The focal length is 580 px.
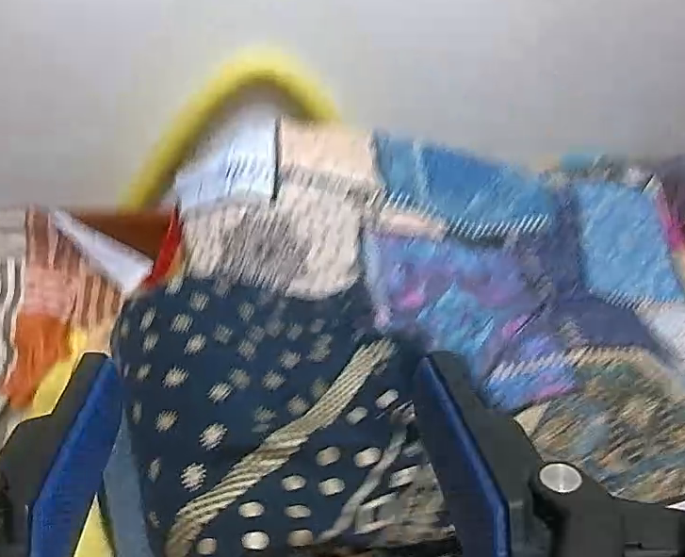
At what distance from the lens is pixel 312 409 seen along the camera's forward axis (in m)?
0.331

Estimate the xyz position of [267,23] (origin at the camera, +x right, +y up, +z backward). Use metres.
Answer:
(-0.171, 0.607, -1.278)

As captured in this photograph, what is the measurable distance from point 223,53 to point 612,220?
0.970m

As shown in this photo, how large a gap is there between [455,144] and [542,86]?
30.9cm

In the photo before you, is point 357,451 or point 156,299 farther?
point 156,299

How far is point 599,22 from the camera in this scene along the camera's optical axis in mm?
1422

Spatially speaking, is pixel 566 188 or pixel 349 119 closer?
pixel 566 188

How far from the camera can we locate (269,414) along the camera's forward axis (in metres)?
0.297

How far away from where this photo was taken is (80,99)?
128.7 centimetres

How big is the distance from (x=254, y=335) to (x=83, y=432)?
260 millimetres

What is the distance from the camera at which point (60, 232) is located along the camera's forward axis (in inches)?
32.20

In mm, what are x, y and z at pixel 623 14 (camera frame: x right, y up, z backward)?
(842, 730, -1415)

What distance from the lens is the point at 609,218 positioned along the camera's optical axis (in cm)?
79.3

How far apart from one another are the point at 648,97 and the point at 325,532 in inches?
71.32

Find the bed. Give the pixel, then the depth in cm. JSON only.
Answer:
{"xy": [578, 270], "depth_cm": 73.0}

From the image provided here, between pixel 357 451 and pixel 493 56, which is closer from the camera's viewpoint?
pixel 357 451

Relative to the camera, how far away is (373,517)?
0.831ft

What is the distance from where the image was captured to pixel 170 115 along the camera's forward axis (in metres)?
1.369
